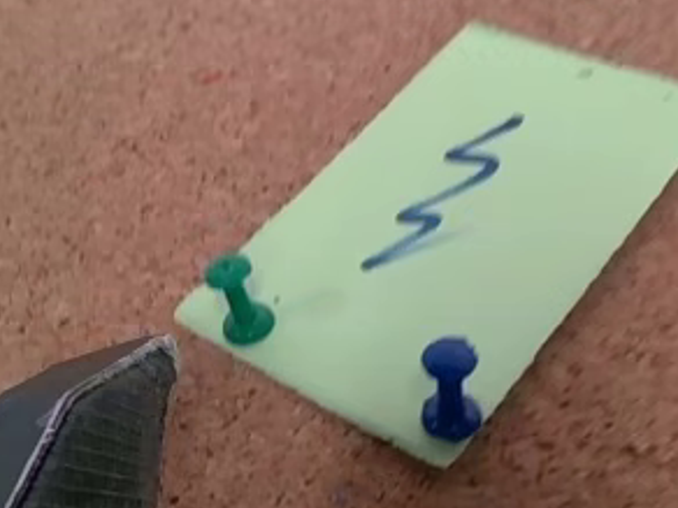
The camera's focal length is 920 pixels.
> depth of the green note at (x=460, y=244)
It's roughly 14.1 centimeters from the lens.
> Checking: how far is pixel (x=172, y=149) from the green note at (x=460, y=244)?
My estimate is 5.9 centimeters.
> Give the depth of pixel (x=172, y=149) relative to the camera.
Pixel (x=172, y=149) sits about 16.9 centimeters away.
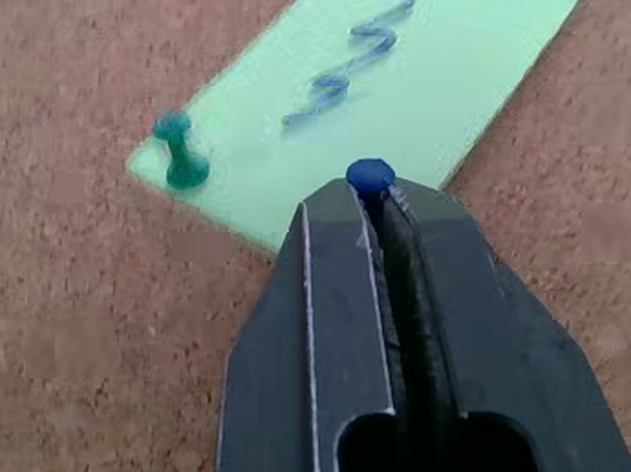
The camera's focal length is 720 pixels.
> depth of pixel (x=11, y=392)
It's roughly 10.6 centimeters from the lens.
> Checking: how far is the blue pushpin at (x=368, y=178) from the green note at (x=364, y=83)?
My estimate is 4.3 centimeters.
> Give the depth of pixel (x=597, y=257) relative to the camera.
Pixel (x=597, y=257) sits about 11.0 centimeters away.
